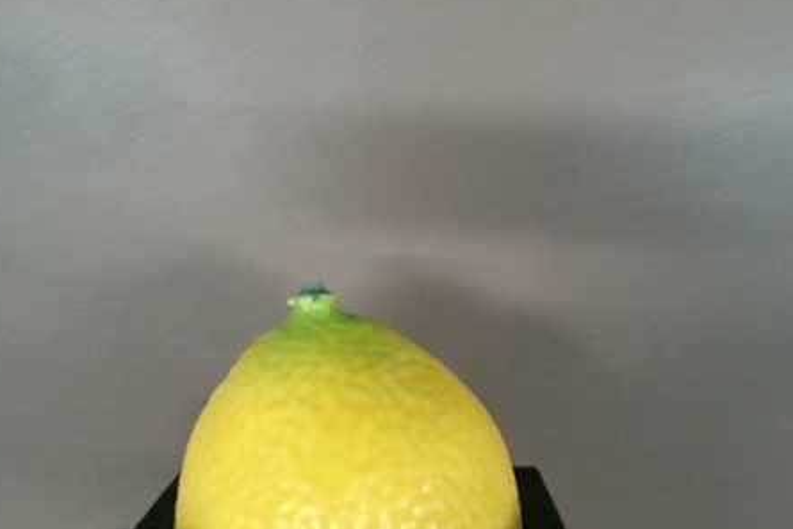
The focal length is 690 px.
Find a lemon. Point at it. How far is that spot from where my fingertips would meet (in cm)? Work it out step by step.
Where the fingertips would meet: pixel (363, 512), depth ≈ 16.4 cm
Lemon: pixel (348, 506), depth ≈ 10.7 cm
Ahead = object depth − fingertip depth = 10.7 − 16.4 = -5.7 cm
Right of the fingertips ≈ 0.1 cm
Down from the fingertips ≈ -2.3 cm
Total distance = √(ahead² + right² + down²) = √((-5.7)² + 0.1² + (-2.3)²) = 6.1 cm
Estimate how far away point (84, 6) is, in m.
0.161
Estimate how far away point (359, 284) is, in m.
0.177
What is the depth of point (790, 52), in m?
0.169
